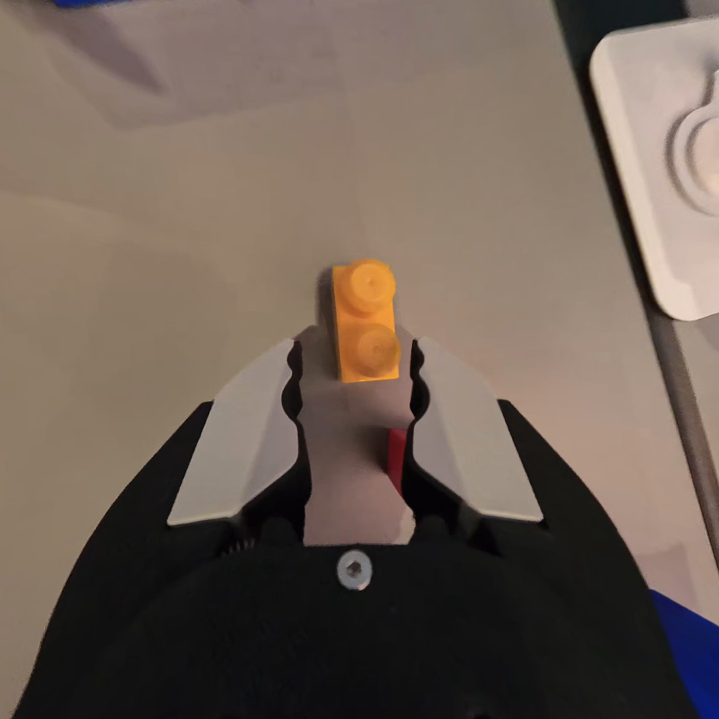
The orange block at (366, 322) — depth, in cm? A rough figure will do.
15
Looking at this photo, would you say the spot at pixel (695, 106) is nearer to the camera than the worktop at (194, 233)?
no
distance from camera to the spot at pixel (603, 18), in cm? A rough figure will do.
23
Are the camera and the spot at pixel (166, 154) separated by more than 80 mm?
yes
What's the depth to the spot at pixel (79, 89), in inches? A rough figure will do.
7
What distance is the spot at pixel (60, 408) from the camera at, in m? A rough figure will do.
0.18
